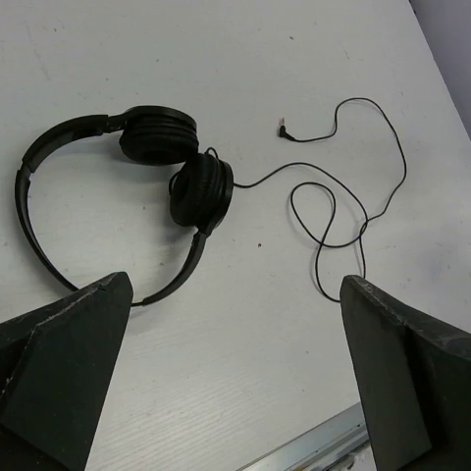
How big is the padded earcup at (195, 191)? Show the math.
True size ≈ 6.1 cm
Endpoints: (193, 225), (199, 154)
Size in pixels = √((199 - 193)² + (225 - 154)²) = 71 px
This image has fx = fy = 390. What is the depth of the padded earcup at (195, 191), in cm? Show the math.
Distance from the camera = focal length × true size / size in pixels = 390 × 6.1 / 71 = 33.5 cm
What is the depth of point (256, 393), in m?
0.358
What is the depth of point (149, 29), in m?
0.424
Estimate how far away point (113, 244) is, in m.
0.333
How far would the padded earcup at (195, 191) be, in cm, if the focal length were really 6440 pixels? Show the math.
Distance from the camera = focal length × true size / size in pixels = 6440 × 6.1 / 71 = 553.3 cm
